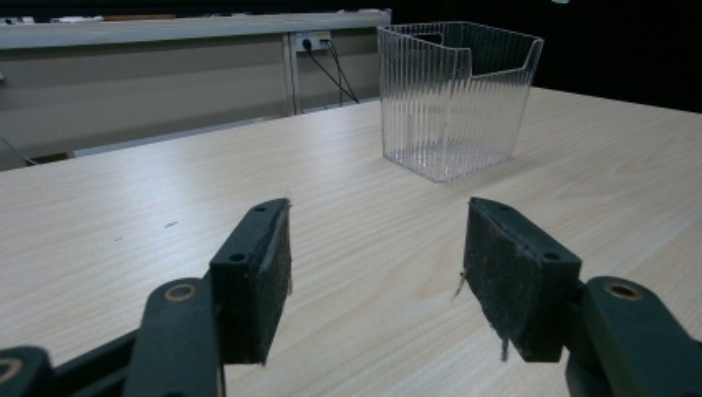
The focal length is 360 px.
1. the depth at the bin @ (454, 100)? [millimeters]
About 260 millimeters.
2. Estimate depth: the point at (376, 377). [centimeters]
It's 14.5 centimeters away.
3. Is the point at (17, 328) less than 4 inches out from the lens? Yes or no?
no
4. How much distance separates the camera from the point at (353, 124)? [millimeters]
It's 448 millimeters away.
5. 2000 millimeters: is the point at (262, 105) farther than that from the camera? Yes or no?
no
